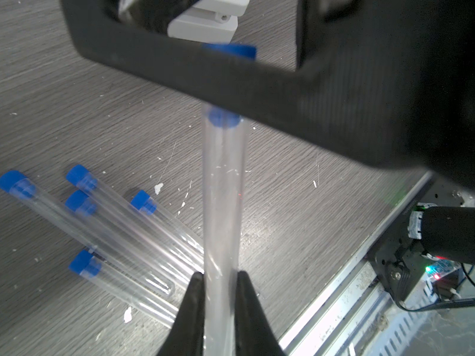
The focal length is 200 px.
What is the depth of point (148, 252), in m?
0.183
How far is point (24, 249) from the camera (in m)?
0.157
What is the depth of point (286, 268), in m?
0.223
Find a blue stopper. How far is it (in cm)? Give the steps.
Location: (83, 263)
Opposite edges: (74, 257), (97, 273)
Size in pixels = sqrt((97 - 74)^2 + (273 - 257)^2) = 28 px
Real size ≈ 2.2 cm
Depth = focal length * real size / size in pixels = 200 * 2.2 / 28 = 15.7 cm
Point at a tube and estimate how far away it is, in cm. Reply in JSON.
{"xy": [14, 182], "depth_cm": 15.4}
